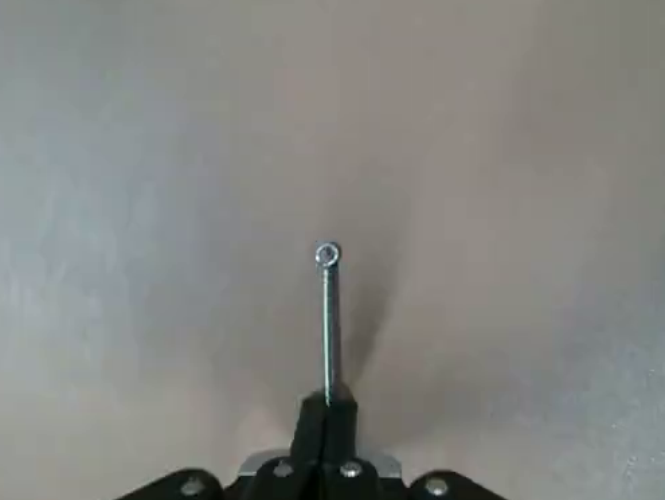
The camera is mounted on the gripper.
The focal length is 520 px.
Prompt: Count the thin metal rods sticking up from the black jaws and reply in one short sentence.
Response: There is one thin metal rod.

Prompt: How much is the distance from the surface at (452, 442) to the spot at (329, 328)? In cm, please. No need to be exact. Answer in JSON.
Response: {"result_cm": 5}

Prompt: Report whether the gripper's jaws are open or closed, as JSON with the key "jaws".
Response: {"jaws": "closed"}

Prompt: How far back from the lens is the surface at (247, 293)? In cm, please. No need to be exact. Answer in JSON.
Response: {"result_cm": 16}

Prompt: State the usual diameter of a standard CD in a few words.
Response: About 12 centimetres

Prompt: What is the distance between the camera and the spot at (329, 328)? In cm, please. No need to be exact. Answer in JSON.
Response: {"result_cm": 15}

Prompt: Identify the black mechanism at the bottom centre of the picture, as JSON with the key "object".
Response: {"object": "robot gripper"}

